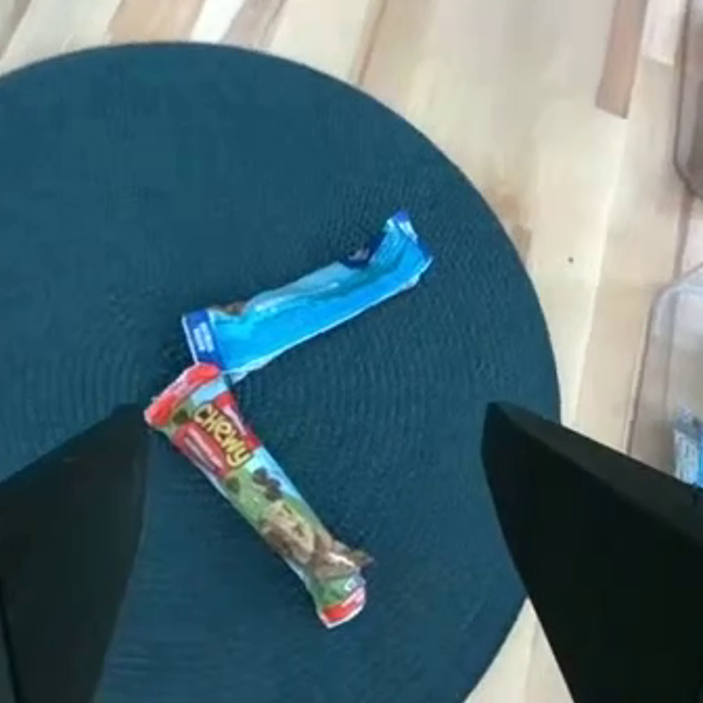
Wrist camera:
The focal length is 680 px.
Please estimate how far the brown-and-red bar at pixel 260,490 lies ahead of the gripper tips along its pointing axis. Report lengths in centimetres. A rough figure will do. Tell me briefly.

Approx. 16 cm.

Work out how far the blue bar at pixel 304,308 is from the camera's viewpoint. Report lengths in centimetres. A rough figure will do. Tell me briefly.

Roughly 33 cm.

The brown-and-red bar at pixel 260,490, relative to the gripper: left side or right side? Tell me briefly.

My answer: left.

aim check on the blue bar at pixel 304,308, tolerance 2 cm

No.

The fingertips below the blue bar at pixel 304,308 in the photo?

Yes.

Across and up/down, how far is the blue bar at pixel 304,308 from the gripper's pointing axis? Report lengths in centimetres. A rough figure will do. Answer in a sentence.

In the end effector's frame, pointing the fingers straight at the blue bar at pixel 304,308 calls for a shift of 1 cm right and 5 cm down.

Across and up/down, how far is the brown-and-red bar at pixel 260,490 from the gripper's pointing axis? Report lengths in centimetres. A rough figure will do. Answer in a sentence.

It's 1 cm left and 12 cm down in the gripper's frame.

